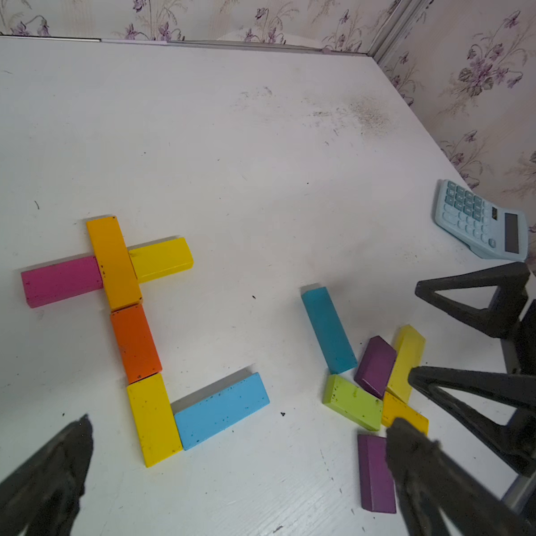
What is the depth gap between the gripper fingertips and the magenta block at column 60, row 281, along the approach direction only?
17.0 centimetres forward.
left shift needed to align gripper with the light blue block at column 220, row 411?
Yes
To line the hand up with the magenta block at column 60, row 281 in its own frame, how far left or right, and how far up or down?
The sideways and vertical offset from the gripper's axis to the magenta block at column 60, row 281 is 15.8 centimetres left and 4.5 centimetres down.
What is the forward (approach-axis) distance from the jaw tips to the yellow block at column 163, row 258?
It's 21.5 centimetres.
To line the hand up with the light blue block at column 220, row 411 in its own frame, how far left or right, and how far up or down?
It's 1.7 centimetres left and 14.2 centimetres down in the gripper's frame.
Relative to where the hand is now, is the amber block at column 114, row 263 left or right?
Left.
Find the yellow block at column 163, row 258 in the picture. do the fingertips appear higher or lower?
In the picture, the fingertips appear lower than the yellow block at column 163, row 258.
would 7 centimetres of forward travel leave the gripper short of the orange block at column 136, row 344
Yes
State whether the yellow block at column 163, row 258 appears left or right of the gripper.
My answer: left.
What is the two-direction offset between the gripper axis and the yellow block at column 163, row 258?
The sideways and vertical offset from the gripper's axis to the yellow block at column 163, row 258 is 7.7 centimetres left and 4.6 centimetres down.
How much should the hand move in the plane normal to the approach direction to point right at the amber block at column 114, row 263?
The sideways and vertical offset from the gripper's axis to the amber block at column 114, row 263 is 12.0 centimetres left and 4.2 centimetres down.
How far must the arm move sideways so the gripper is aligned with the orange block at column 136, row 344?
9.1 centimetres left, approximately.
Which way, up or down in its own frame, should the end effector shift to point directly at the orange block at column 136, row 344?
For pointing at the orange block at column 136, row 344, the required vertical shift in gripper coordinates is down.
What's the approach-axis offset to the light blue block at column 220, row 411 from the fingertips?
Around 12.1 centimetres to go.
